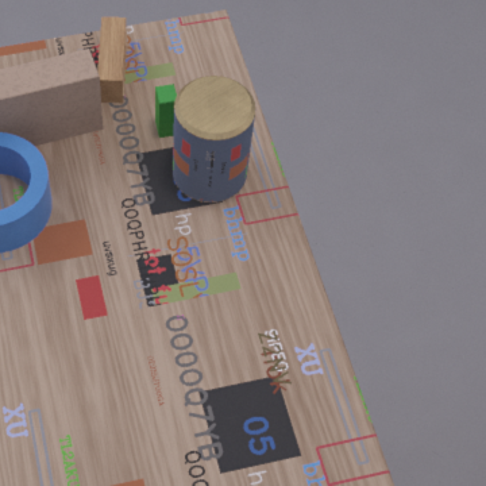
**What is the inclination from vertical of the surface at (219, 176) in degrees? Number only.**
0

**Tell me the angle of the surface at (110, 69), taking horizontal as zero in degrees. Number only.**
0

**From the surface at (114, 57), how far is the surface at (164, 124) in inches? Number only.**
3.6

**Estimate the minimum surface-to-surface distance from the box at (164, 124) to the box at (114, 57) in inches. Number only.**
1.6

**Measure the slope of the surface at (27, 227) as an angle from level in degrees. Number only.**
90

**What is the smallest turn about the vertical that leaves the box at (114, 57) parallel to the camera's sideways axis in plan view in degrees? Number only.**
89

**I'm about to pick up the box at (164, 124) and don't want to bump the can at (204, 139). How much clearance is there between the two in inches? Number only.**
0.8

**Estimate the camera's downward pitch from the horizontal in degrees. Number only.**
58

